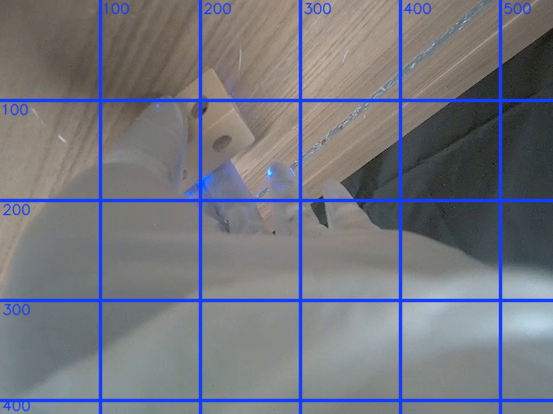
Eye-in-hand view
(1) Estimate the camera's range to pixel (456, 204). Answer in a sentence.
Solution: The camera's distance to pixel (456, 204) comes out to 48.1 centimeters.
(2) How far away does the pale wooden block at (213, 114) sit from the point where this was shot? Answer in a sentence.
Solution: From the lens, the pale wooden block at (213, 114) is about 11.2 centimeters away.
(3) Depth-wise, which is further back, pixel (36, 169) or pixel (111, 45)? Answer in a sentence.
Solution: Of the two, pixel (36, 169) and pixel (111, 45), the farther is pixel (36, 169).
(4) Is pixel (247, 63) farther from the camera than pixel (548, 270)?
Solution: no
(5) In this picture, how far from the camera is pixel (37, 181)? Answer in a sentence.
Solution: The camera is separated from pixel (37, 181) by 12.5 centimeters.
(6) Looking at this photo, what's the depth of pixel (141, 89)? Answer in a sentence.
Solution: As far as I can tell, pixel (141, 89) is 11.7 centimeters from the camera.
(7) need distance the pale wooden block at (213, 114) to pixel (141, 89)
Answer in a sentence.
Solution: A string stretched from the pale wooden block at (213, 114) to pixel (141, 89) would measure 3.9 centimeters.
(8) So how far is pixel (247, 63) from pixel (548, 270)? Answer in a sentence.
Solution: The distance of pixel (247, 63) from pixel (548, 270) is about 55.6 centimeters.
